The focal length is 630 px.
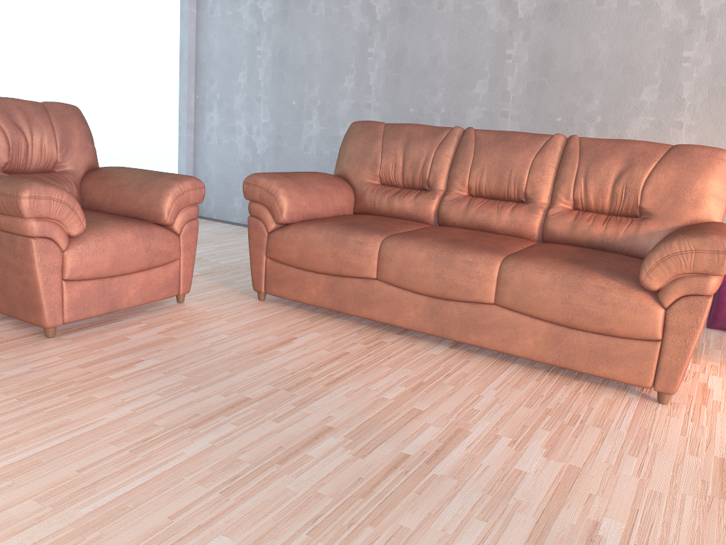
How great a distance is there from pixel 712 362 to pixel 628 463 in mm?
1283

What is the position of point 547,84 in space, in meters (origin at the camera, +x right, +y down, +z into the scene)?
(1.18, -1.21, 4.03)

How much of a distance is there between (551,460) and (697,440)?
1.92 ft

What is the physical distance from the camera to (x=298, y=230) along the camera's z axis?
3.04m

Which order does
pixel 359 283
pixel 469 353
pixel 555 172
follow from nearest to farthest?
pixel 469 353 → pixel 359 283 → pixel 555 172

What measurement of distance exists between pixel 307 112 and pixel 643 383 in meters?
3.46

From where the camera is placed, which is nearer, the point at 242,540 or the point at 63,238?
the point at 242,540

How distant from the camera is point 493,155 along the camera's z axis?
324 centimetres

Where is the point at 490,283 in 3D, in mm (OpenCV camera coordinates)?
(523, 45, 2584)

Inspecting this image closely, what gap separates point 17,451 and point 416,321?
64.1 inches

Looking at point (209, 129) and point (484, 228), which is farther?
point (209, 129)

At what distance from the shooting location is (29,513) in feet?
4.70

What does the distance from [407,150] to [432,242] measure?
0.90 metres

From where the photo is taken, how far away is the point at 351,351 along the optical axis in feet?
8.64

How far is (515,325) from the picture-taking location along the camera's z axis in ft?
8.41

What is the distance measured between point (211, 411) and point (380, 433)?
0.54 m

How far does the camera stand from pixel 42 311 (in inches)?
96.2

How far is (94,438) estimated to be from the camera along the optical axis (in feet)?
5.83

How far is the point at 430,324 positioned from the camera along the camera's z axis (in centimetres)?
276

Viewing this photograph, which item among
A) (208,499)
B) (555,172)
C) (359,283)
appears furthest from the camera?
(555,172)

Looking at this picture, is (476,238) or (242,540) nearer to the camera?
(242,540)

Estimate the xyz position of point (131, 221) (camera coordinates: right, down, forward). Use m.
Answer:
(-1.04, -0.23, 2.81)

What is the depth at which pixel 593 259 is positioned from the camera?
8.64ft
